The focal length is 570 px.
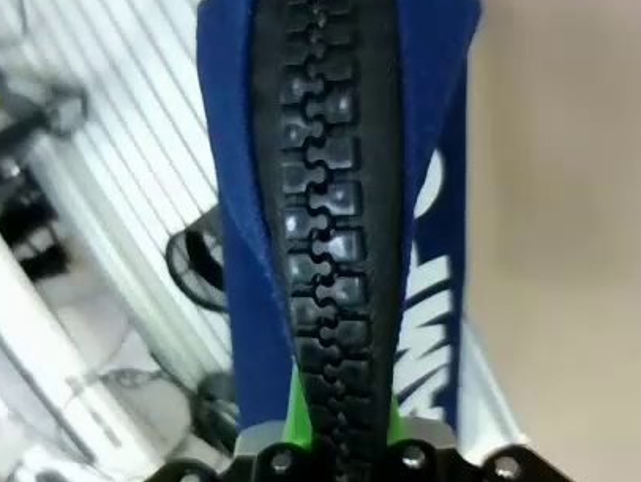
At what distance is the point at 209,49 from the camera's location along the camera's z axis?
0.352 ft

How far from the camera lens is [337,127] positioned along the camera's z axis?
0.09 metres

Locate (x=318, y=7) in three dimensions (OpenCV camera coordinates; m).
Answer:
(0.000, -0.040, 0.094)

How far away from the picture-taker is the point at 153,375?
0.73 m

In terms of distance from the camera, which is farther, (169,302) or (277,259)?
(169,302)

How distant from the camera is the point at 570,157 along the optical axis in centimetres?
25.2

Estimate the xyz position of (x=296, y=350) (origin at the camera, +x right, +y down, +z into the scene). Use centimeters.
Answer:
(-0.4, 1.9, 10.0)

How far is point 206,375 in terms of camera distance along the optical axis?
695 millimetres

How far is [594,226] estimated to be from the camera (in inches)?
10.30

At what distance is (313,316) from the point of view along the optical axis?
3.84 inches

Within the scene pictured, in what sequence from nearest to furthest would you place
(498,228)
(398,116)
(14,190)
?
(398,116), (498,228), (14,190)

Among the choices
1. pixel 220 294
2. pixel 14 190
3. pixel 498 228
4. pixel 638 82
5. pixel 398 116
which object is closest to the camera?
pixel 398 116

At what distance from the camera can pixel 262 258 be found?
10.1 centimetres

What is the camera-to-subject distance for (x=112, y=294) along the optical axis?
695mm

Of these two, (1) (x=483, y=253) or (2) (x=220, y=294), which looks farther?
(2) (x=220, y=294)

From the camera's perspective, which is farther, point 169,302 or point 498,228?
point 169,302

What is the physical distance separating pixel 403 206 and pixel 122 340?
68.3cm

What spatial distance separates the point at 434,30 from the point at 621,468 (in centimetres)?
33.9

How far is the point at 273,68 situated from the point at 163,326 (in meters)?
0.63

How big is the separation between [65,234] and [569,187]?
598mm

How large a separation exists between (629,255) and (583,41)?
4.23 inches

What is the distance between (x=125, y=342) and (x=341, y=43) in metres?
0.69

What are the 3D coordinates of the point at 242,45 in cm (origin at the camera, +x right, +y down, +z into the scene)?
(-1.4, -3.5, 9.9)
